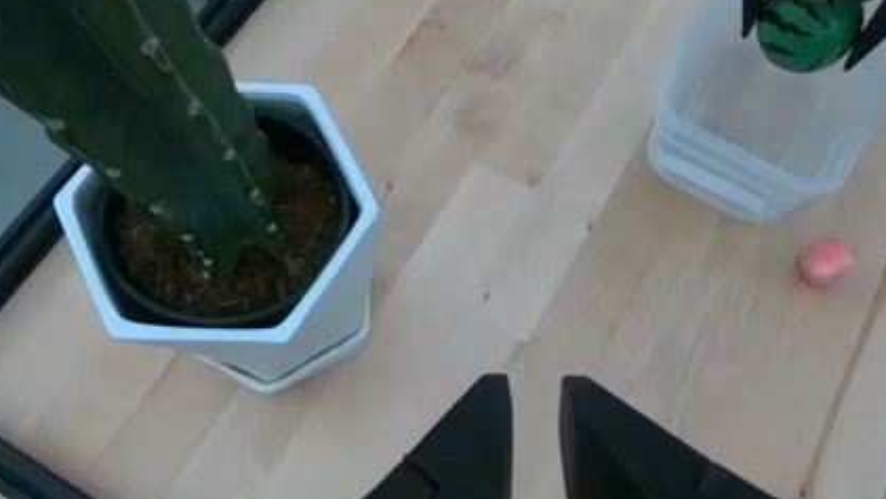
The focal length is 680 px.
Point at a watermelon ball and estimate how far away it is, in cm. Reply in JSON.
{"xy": [807, 24], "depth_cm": 39.9}
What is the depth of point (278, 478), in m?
0.402
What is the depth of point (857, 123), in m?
0.486
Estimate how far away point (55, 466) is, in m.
0.399
